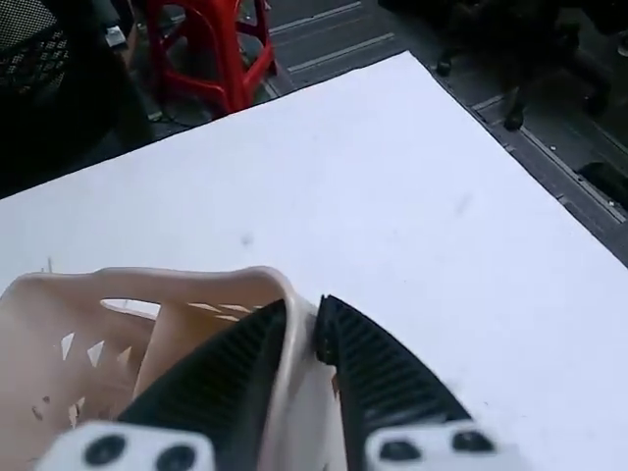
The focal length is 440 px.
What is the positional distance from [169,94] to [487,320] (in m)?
1.358

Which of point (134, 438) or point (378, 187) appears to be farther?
point (378, 187)

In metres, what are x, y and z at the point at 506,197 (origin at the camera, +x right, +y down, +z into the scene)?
(0.185, -0.038, 0.448)

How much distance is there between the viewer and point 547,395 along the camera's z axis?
353mm

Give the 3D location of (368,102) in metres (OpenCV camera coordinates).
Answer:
(0.051, -0.153, 0.510)

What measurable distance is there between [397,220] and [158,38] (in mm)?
1234

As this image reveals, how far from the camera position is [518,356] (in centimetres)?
36.8

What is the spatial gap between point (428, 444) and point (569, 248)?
408mm

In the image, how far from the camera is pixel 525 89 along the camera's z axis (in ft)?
4.619

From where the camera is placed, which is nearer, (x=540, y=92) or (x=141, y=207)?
(x=141, y=207)

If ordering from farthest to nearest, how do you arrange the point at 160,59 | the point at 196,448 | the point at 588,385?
the point at 160,59
the point at 588,385
the point at 196,448

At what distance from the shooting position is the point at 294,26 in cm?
161.4

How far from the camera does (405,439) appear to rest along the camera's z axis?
0.076 m

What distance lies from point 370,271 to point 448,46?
143.8 cm

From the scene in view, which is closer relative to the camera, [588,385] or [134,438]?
[134,438]

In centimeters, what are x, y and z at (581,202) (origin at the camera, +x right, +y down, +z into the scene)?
(72.9, -9.4, 125.9)

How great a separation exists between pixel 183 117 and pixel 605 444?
137.5 cm

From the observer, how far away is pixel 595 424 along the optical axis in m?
0.343

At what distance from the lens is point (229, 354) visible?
105 millimetres

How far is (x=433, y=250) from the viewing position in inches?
16.36

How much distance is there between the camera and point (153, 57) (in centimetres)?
138.5

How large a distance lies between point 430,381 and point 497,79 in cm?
159.6

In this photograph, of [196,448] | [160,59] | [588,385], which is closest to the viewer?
[196,448]
